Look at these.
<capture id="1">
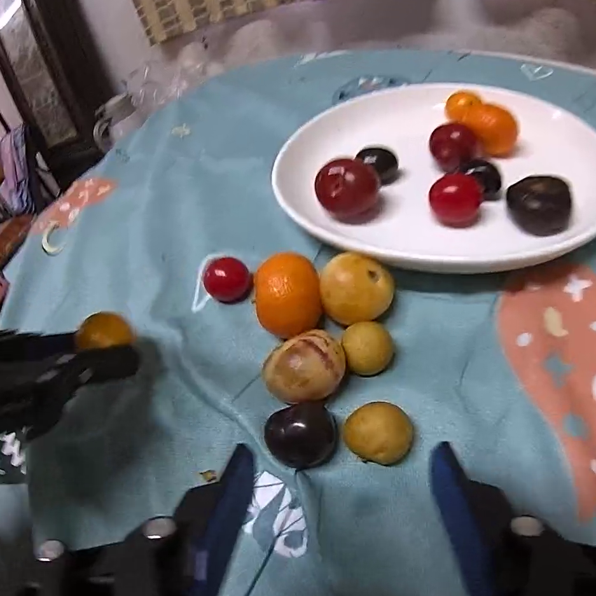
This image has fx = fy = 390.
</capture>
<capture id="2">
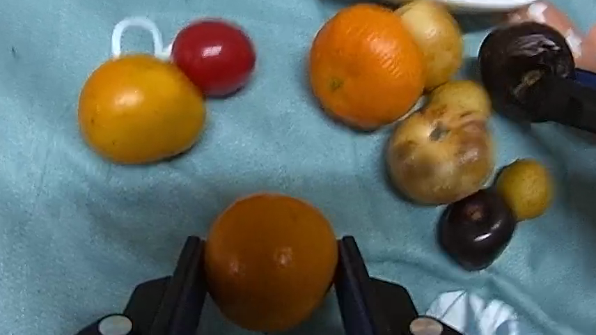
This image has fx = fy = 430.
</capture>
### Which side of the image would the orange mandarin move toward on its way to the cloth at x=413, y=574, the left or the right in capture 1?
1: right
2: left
1

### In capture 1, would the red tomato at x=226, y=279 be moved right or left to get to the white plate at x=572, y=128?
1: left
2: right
2

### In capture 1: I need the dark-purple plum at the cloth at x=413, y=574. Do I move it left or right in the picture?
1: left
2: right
2

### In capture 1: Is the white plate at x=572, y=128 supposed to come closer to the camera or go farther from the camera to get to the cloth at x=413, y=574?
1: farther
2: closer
2

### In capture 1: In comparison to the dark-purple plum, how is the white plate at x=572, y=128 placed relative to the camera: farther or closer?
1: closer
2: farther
2

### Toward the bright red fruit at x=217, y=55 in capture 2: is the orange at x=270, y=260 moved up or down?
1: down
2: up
2

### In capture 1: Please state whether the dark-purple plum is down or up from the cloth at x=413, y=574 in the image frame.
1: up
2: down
1

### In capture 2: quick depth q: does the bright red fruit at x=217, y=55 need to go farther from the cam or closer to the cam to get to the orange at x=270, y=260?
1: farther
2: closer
2

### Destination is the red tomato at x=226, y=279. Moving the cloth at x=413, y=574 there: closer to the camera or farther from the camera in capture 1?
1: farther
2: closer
1

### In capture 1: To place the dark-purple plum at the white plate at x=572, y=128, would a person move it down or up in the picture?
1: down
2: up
2

